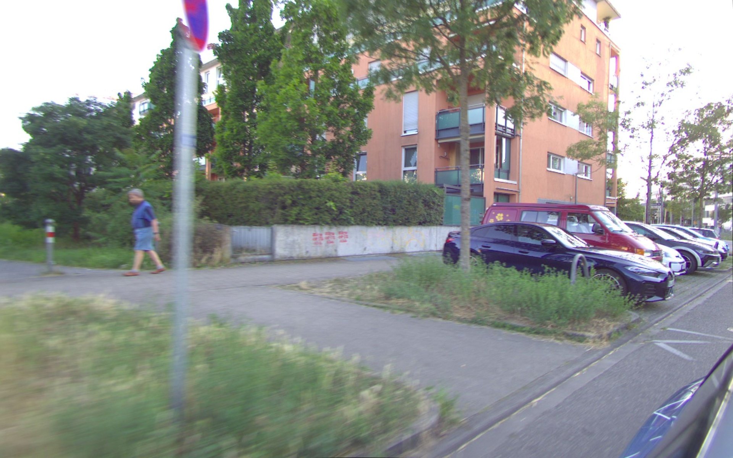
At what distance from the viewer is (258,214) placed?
36.4ft

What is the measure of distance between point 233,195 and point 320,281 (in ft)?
17.5

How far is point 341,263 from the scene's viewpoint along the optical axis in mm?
10410

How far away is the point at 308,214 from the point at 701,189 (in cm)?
2587

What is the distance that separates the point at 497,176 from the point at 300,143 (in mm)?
9538

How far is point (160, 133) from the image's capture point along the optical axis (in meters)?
24.8

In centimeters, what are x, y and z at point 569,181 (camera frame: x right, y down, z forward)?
(1270, -254, 2318)

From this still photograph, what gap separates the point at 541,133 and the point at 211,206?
17.4m

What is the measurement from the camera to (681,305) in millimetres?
7228

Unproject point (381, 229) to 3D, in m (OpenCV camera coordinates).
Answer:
(0.71, 0.16, 13.20)

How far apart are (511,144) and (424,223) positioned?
7988 mm

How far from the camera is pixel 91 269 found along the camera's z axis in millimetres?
8320

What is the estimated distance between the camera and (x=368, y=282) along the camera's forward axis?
25.6ft

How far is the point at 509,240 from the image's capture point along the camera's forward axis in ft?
27.9

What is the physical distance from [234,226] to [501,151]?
14138 millimetres

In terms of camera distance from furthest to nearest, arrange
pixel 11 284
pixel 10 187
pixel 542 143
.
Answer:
pixel 542 143
pixel 10 187
pixel 11 284

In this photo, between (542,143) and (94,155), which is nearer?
(94,155)

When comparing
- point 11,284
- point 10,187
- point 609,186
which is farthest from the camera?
point 609,186

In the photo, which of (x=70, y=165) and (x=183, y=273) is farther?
(x=70, y=165)

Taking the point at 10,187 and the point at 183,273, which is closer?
the point at 183,273

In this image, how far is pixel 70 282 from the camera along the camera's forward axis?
6686mm

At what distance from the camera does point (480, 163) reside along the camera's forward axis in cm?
2049

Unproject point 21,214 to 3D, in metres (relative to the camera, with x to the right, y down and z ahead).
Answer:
(-10.57, -0.31, 11.80)
